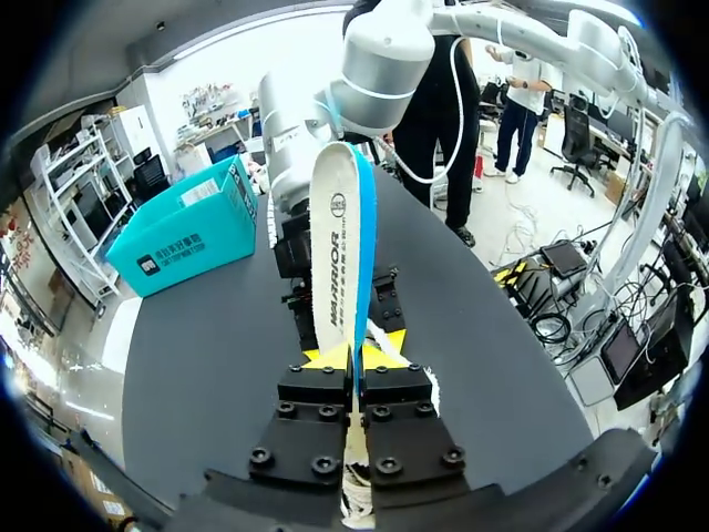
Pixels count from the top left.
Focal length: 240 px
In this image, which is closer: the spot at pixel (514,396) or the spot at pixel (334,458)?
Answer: The spot at pixel (334,458)
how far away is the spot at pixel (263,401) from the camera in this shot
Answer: Approx. 22.9 cm
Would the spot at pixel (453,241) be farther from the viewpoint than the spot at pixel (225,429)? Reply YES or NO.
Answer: YES
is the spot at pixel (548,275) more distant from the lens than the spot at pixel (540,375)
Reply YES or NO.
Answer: YES
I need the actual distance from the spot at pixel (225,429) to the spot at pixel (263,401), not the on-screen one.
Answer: Approx. 7.1 cm
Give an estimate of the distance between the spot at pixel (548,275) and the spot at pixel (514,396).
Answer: Approx. 86.4 cm
